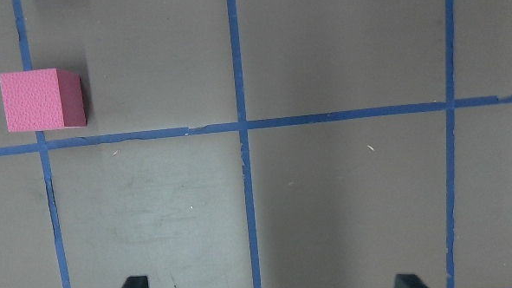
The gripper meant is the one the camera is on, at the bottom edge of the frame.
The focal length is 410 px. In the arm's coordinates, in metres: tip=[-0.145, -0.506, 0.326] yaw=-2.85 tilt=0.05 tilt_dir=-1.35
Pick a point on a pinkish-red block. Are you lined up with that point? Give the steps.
Pinkish-red block: at (42, 98)
Where the gripper would land: (257, 174)
Offset right in the image ≈ -0.218 m
Offset up in the image ≈ 0.087 m
Image right, in the arm's axes = (cos(yaw), sin(yaw)) = (cos(-2.85), sin(-2.85)) = (-0.958, -0.287)
Image up, in the arm's axes = (-sin(yaw), cos(yaw)) = (0.287, -0.958)
Move = offset right · image right + offset up · image up = -0.218 · (-0.958, -0.287) + 0.087 · (0.287, -0.958) = (0.234, -0.021) m
Goal = tip + move = (-0.145, -0.506) + (0.234, -0.021) = (0.089, -0.527) m
Length of the move = √(0.234² + (-0.021)²) = 0.235 m
Lined up (within 0.02 m)? 0.235 ≥ 0.02, so no
